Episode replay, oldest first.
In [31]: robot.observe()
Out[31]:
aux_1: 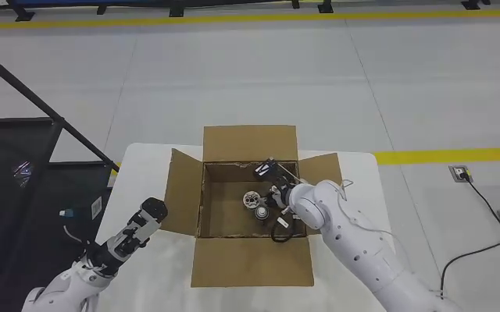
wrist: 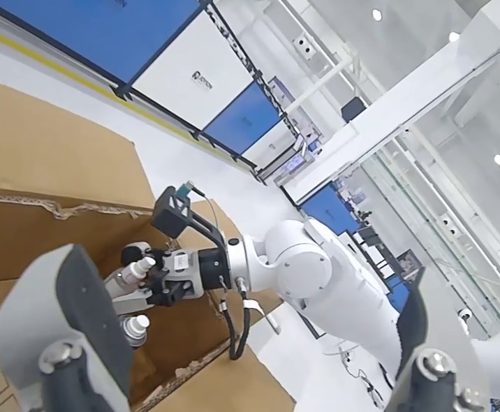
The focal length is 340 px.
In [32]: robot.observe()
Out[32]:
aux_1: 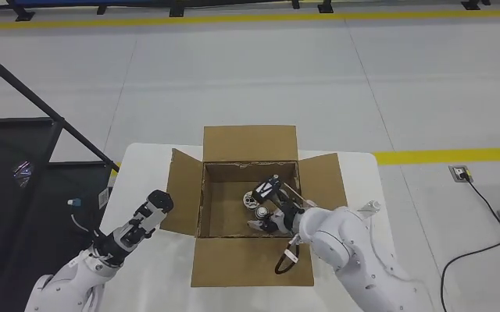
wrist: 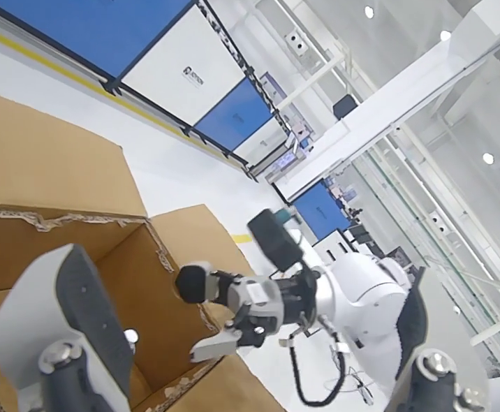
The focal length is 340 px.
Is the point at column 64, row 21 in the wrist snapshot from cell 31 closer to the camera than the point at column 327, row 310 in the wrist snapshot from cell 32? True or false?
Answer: false
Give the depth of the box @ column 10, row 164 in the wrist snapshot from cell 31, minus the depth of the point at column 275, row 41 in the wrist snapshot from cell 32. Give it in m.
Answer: -6.26
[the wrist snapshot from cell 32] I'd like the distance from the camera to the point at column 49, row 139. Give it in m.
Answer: 0.39
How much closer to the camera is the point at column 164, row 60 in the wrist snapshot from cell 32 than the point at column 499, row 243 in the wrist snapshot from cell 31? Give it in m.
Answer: 3.03
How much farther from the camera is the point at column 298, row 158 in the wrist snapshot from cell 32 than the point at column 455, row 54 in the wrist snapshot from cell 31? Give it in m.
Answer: 1.63
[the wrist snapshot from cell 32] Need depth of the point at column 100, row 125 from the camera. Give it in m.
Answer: 2.45
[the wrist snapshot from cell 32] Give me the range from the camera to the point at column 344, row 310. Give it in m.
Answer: 0.38
